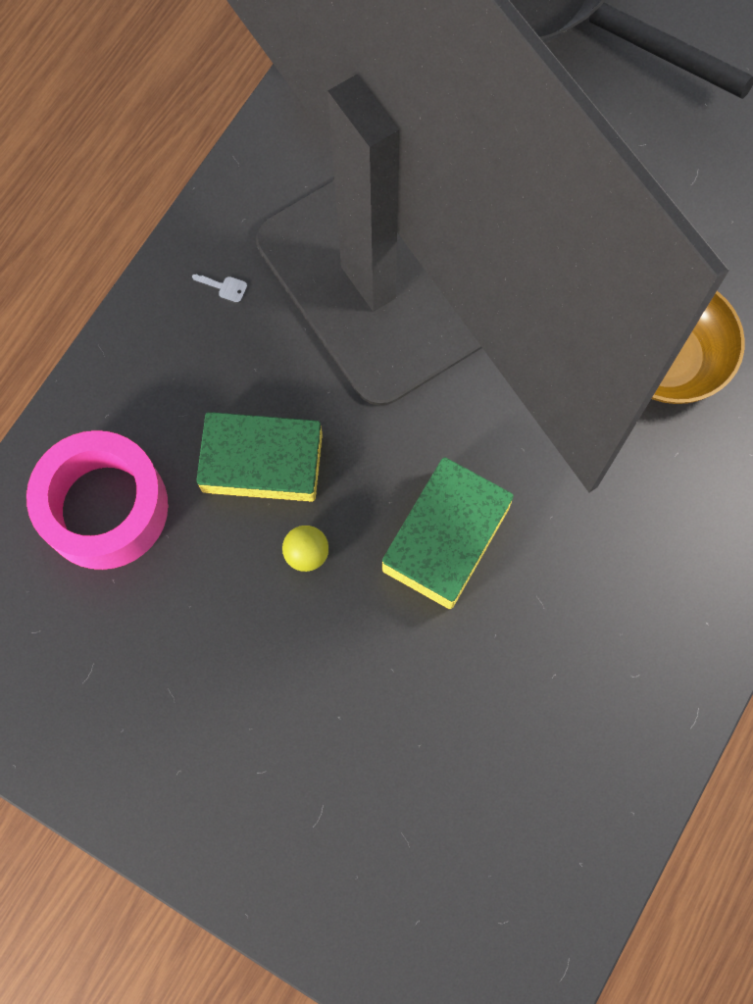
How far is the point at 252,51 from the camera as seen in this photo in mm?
2246

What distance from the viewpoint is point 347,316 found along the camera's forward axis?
42.75 inches

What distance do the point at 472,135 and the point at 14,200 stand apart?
5.387ft

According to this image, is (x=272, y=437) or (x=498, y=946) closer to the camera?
(x=498, y=946)

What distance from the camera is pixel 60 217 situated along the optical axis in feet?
7.060

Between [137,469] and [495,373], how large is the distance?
13.18 inches

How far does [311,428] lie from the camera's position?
40.72 inches

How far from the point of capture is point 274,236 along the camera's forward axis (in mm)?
1109

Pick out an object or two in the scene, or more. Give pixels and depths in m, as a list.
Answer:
- monitor [478, 217]: 0.793 m
- key [225, 287]: 1.102 m

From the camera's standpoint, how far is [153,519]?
3.290 feet

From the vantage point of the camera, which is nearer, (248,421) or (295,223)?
(248,421)

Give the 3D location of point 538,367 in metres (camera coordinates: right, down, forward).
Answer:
(0.118, -0.098, 0.854)

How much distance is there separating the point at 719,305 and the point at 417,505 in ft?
1.097

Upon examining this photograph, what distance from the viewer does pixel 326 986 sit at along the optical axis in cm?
93.7

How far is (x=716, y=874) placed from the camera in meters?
1.830

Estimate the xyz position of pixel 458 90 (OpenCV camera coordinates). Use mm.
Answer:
(49, -247, 706)

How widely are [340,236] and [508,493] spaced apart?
27.1 centimetres

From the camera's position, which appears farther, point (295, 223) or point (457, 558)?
point (295, 223)
